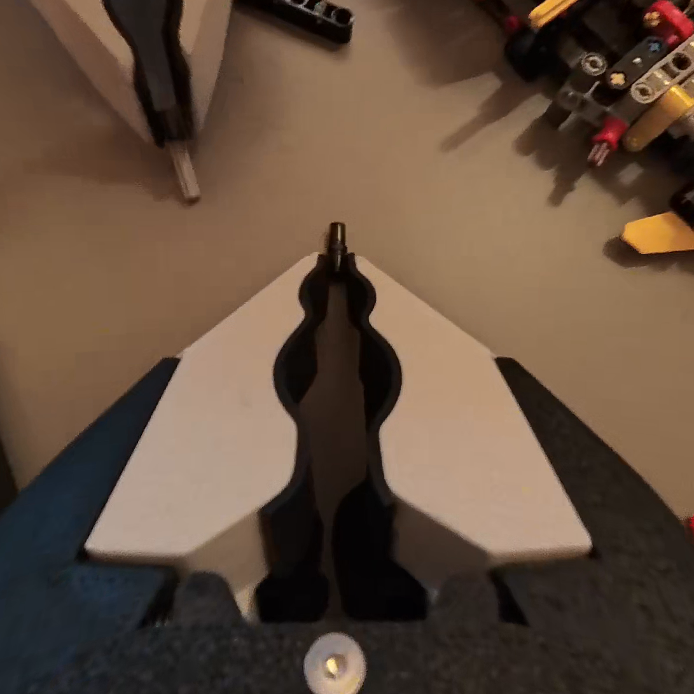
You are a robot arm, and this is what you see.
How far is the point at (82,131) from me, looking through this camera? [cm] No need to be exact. Approximately 15 centimetres.
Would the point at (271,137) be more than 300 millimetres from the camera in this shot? No.
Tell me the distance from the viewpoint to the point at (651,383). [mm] Roughly 156 millimetres from the viewpoint.
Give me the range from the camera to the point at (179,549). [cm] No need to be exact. 7 centimetres, roughly.
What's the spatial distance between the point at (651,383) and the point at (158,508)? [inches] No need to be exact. 6 inches
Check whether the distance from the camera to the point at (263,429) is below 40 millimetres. No.
